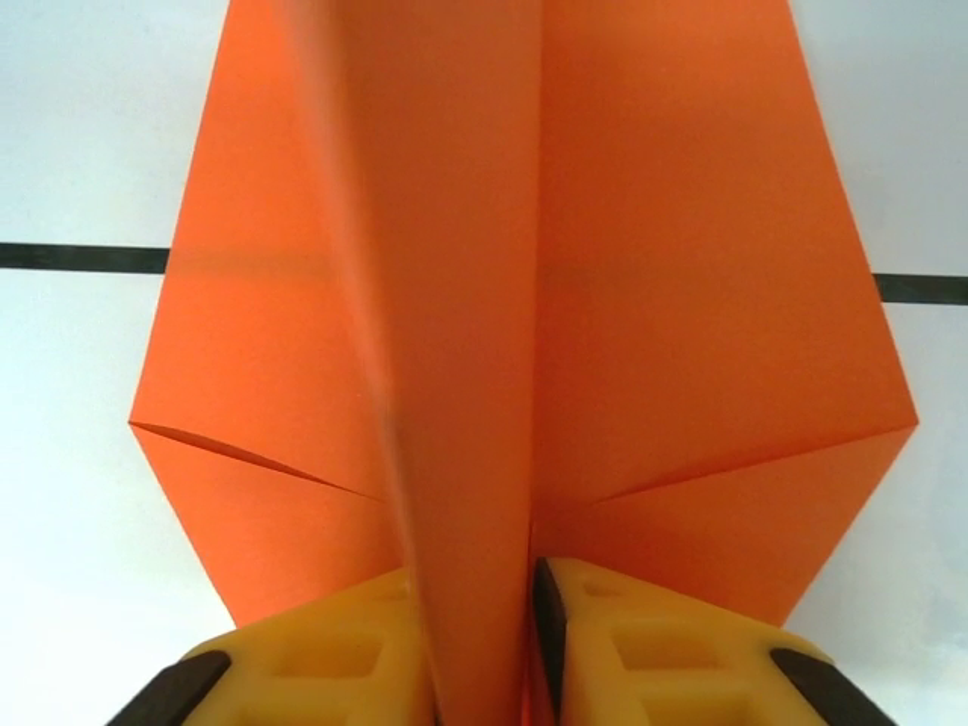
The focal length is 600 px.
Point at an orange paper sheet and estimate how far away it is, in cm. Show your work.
Location: (637, 192)
Opposite edges: (145, 362), (897, 362)
Size in pixels = 897 − 145 = 752 px
True size ≈ 10.9 cm
Distance = focal length × true size ÷ size in pixels = 600 × 10.9 ÷ 752 = 8.7 cm
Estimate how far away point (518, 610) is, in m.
0.072
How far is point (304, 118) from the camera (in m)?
0.081
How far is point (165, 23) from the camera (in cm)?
8.5
